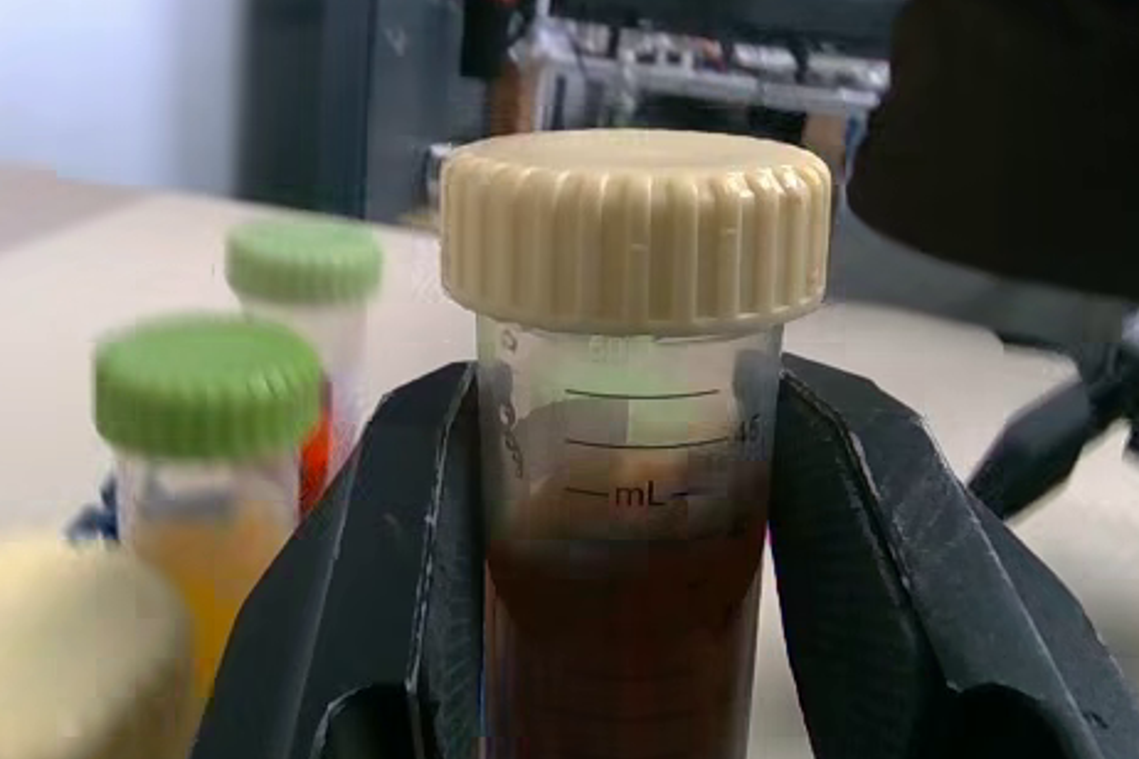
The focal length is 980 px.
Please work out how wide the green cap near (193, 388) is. approx. 0.033 m
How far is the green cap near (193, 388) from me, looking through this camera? approx. 0.144 m
